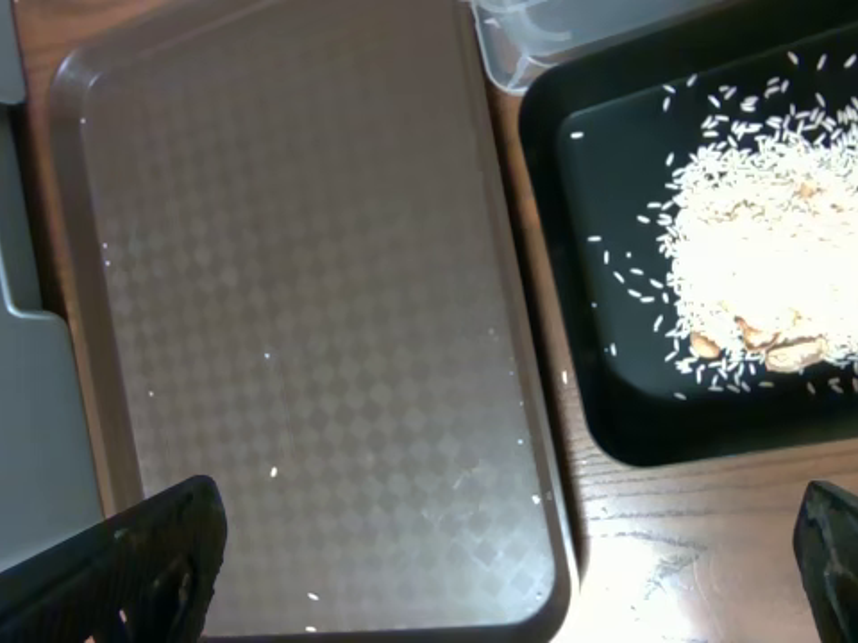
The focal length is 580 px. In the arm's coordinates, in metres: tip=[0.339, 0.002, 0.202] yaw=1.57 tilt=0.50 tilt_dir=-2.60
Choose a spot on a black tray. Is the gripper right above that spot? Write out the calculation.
Black tray: pixel (615, 383)
Spot straight below the gripper: (615, 384)
Error right in the picture ≈ 0.000 m
Error up in the picture ≈ 0.001 m
Picture right, in the arm's axes = (cos(yaw), sin(yaw)) = (cos(1.57), sin(1.57)) = (0.001, 1.000)
Picture up, in the arm's axes = (-sin(yaw), cos(yaw)) = (-1.000, 0.001)
Move = error right × picture right + error up × picture up = 0.000 × (0.001, 1.000) + 0.001 × (-1.000, 0.001) = (-0.001, 0.000) m
New position = tip + move = (0.339, 0.002) + (-0.001, 0.000) = (0.338, 0.002) m
Length of the move = √((-0.001)² + 0.000²) = 0.001 m
Lined up (within 0.02 m)? 0.001 < 0.02, so yes
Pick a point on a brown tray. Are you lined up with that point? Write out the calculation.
Brown tray: pixel (295, 268)
Spot straight below the gripper: (615, 384)
Error right in the picture ≈ -0.189 m
Error up in the picture ≈ 0.062 m
Picture right, in the arm's axes = (cos(yaw), sin(yaw)) = (cos(1.57), sin(1.57)) = (0.001, 1.000)
Picture up, in the arm's axes = (-sin(yaw), cos(yaw)) = (-1.000, 0.001)
Move = error right × picture right + error up × picture up = -0.189 × (0.001, 1.000) + 0.062 × (-1.000, 0.001) = (-0.062, -0.189) m
New position = tip + move = (0.339, 0.002) + (-0.062, -0.189) = (0.277, -0.187) m
Length of the move = √((-0.062)² + (-0.189)²) = 0.199 m
Lined up (within 0.02 m)? 0.199 ≥ 0.02, so no
